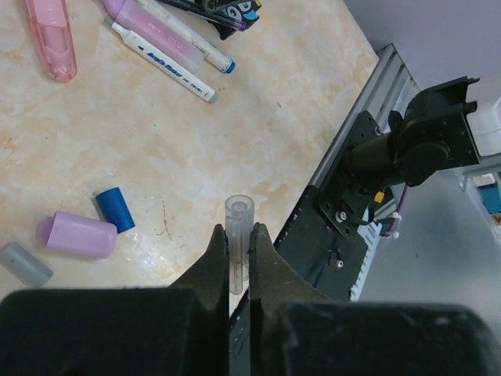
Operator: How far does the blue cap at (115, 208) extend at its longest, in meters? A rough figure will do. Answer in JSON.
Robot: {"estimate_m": 0.03}
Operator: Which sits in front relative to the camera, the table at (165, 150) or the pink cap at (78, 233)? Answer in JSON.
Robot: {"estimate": "pink cap"}
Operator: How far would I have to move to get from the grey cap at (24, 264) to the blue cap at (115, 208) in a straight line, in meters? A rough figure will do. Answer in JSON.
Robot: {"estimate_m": 0.06}
